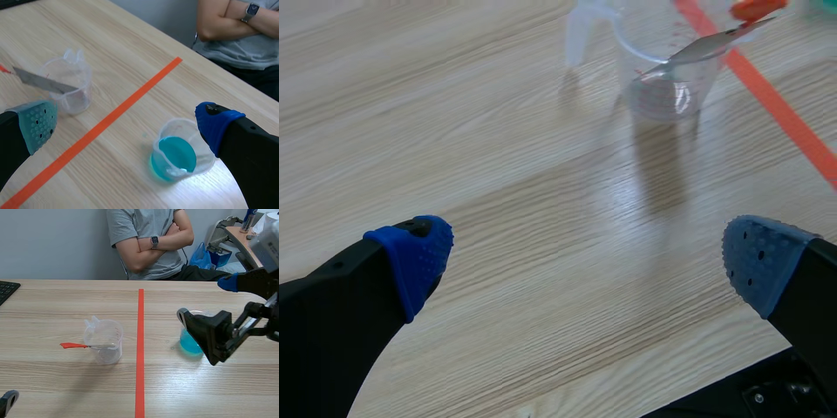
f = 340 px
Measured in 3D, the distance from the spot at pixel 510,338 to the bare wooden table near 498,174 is 14 cm.
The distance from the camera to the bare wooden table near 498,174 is 31 cm.
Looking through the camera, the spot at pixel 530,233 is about 28 cm away.
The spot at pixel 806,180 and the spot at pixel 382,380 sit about 37 cm from each other.
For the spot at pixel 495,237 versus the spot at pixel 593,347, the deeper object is the spot at pixel 495,237.
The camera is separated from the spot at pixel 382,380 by 25 cm.
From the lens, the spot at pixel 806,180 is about 27 cm away.
